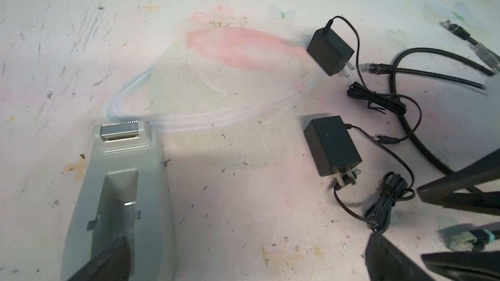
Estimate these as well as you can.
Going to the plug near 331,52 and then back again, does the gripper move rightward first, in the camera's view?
yes
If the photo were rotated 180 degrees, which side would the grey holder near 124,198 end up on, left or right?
right
